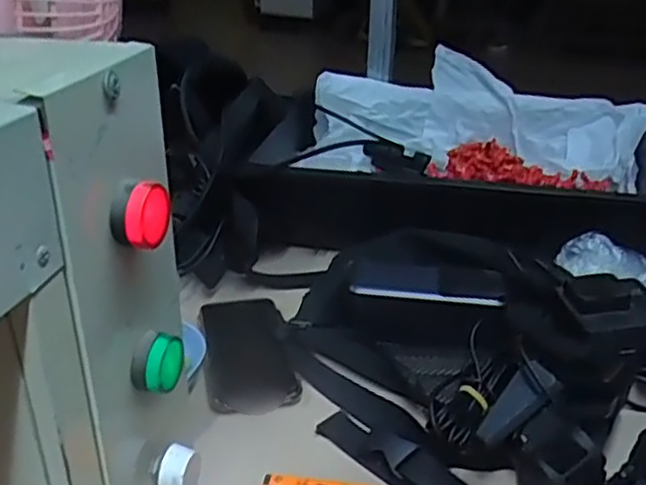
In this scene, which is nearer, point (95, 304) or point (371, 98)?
point (95, 304)

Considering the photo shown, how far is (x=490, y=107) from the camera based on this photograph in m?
0.89

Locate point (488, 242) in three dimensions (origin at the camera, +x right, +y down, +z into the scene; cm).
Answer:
(15.5, 0.0, 64.2)

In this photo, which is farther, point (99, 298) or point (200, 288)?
point (200, 288)

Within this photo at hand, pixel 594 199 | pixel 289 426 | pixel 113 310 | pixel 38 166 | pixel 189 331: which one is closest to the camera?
pixel 38 166

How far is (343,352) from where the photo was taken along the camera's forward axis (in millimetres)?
552

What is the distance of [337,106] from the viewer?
3.046 feet

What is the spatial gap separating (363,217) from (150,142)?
1.225 ft

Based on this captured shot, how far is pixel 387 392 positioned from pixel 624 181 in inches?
17.86

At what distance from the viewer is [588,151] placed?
0.87 metres

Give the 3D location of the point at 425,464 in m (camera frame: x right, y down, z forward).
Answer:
(0.067, 0.144, 0.446)

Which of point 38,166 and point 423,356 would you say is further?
point 423,356

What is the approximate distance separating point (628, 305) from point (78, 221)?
0.43 metres

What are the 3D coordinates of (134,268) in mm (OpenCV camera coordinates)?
(-83, 11, 302)

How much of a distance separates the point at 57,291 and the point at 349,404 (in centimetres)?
29.8

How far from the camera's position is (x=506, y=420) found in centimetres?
44.8

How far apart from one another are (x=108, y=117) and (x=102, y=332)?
0.292ft

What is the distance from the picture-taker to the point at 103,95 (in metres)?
0.27

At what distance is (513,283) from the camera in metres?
0.60

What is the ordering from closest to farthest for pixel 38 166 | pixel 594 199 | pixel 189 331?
1. pixel 38 166
2. pixel 189 331
3. pixel 594 199

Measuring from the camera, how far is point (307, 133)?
949 millimetres

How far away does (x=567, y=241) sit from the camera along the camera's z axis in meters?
0.64

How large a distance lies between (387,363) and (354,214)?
7.24 inches
